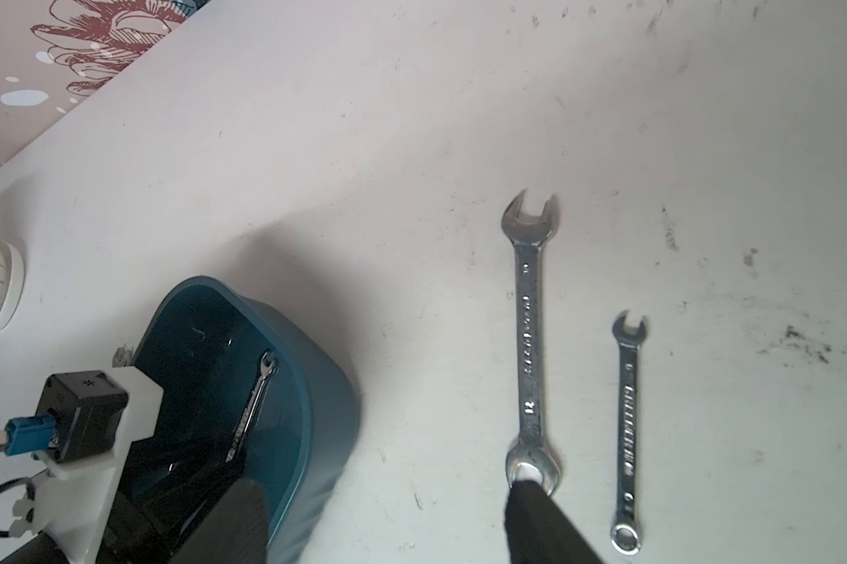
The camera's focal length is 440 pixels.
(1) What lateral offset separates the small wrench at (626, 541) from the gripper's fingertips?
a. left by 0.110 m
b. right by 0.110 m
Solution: b
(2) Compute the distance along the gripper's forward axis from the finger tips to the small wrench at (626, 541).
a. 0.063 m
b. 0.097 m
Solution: a
